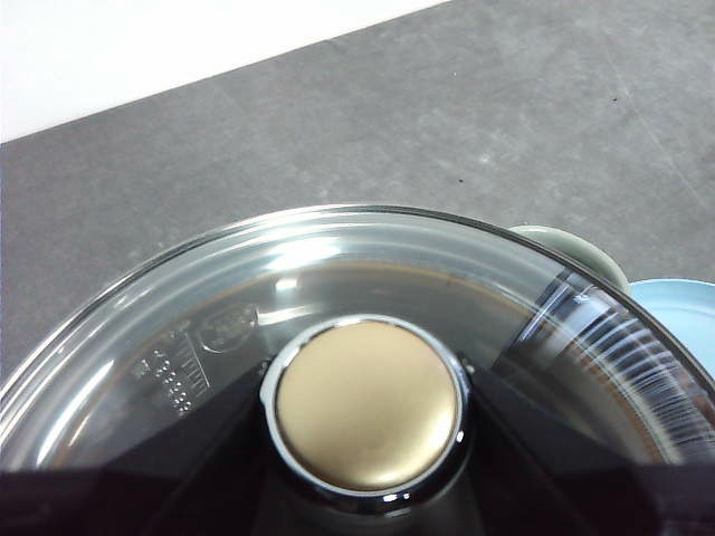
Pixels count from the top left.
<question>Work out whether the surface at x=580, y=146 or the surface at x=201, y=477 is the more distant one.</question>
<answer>the surface at x=580, y=146</answer>
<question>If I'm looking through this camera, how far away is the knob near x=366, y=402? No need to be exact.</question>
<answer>4 in</answer>
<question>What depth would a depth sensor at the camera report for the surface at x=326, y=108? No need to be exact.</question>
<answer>20 in</answer>
